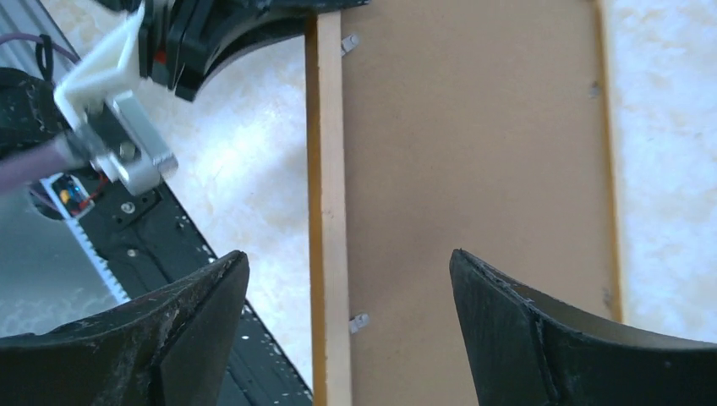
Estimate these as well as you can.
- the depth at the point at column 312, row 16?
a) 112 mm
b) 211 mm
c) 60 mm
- b) 211 mm
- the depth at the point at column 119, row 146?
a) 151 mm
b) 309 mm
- a) 151 mm
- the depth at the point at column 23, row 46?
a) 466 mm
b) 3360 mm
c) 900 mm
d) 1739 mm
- a) 466 mm
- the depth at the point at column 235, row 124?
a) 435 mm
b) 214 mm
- a) 435 mm
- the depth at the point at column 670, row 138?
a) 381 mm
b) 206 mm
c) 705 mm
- a) 381 mm
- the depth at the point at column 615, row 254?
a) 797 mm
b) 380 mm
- b) 380 mm
